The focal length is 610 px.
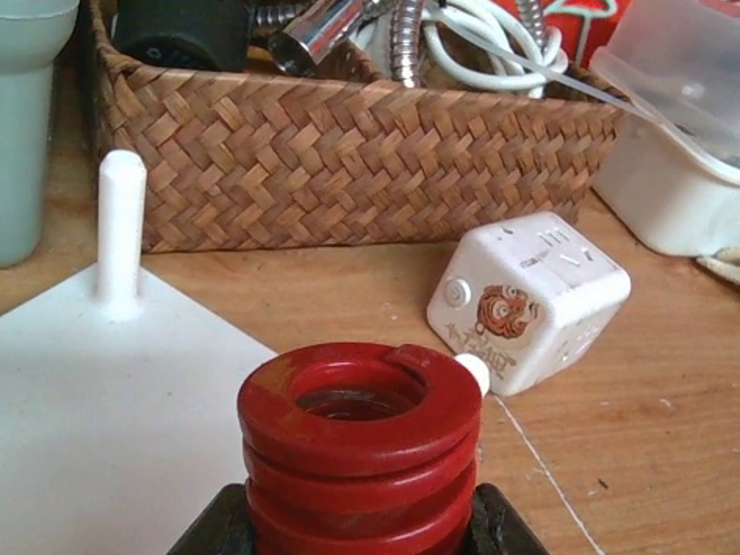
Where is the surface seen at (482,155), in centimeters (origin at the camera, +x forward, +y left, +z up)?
(29.5, -5.4, 5.8)

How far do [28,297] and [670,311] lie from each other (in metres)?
0.335

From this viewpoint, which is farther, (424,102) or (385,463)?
(424,102)

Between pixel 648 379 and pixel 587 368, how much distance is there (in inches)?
1.36

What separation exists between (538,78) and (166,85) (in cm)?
19.2

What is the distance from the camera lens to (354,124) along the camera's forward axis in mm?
255

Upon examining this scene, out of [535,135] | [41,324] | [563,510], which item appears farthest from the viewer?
[535,135]

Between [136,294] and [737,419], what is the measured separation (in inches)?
11.32

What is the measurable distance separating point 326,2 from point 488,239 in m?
0.124

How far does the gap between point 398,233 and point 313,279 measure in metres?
0.051

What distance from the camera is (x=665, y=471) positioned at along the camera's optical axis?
26.0 centimetres

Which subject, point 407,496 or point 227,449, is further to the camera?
point 227,449

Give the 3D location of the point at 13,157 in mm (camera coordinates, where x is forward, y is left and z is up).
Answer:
(194, 115, 39)

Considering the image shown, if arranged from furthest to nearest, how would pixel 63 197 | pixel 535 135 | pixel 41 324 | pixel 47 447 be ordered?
pixel 535 135, pixel 63 197, pixel 41 324, pixel 47 447

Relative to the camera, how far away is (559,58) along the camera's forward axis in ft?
1.117

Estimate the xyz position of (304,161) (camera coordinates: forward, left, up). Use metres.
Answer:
(0.257, 0.028, 0.048)

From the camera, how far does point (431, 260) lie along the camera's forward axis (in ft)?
1.072

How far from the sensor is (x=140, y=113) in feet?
0.718

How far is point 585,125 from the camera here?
0.311m

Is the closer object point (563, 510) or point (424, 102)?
point (563, 510)

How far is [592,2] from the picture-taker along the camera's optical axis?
0.484 metres

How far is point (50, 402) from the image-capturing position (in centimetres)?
18.2

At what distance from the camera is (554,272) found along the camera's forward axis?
243mm
